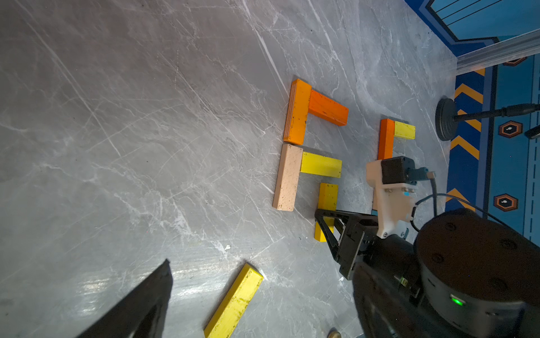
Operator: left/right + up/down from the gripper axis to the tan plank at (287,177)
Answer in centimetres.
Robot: 3.4 centimetres to the right / 4.8 centimetres down
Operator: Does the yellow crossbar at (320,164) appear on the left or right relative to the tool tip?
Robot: right
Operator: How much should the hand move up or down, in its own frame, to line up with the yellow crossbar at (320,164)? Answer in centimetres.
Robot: 4.6 centimetres down
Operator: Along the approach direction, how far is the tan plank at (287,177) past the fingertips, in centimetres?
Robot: 17.3 centimetres
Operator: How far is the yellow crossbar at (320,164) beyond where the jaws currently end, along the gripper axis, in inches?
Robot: 8.2 inches
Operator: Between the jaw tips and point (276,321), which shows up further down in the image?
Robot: point (276,321)
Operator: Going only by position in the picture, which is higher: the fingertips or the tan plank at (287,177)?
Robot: the tan plank at (287,177)
